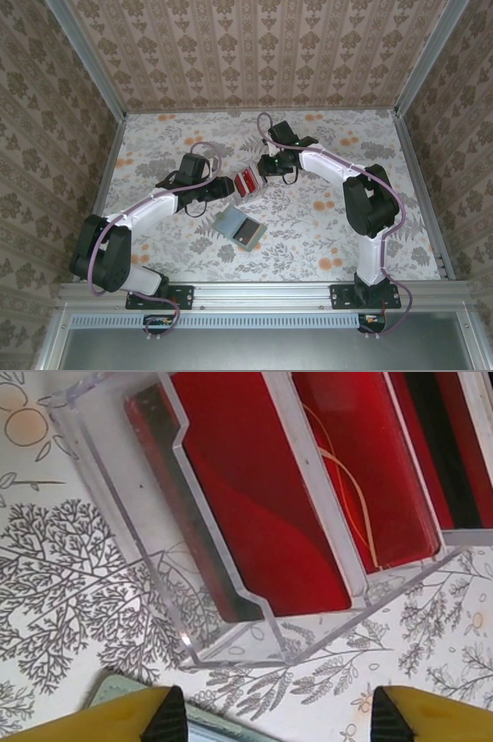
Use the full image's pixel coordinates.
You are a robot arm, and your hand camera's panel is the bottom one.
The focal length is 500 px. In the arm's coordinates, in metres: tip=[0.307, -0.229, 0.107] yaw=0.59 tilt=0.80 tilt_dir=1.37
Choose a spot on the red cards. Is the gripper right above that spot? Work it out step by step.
Red cards: pixel (291, 461)
Where the gripper would land: (117, 647)
Offset right in the picture ≈ 0.031 m
Offset up in the picture ≈ 0.057 m
Picture right, in the arm's axes = (cos(yaw), sin(yaw)) = (cos(0.59), sin(0.59)) = (0.831, 0.556)
Picture up, in the arm's axes = (-sin(yaw), cos(yaw)) = (-0.556, 0.831)
Move = offset right × picture right + offset up × picture up = 0.031 × (0.831, 0.556) + 0.057 × (-0.556, 0.831) = (-0.006, 0.065) m
New position = tip + move = (0.307, -0.229) + (-0.006, 0.065) = (0.301, -0.164) m
Distance to move = √((-0.006)² + 0.065²) = 0.065 m
Lined up (within 0.02 m)? 0.065 ≥ 0.02, so no
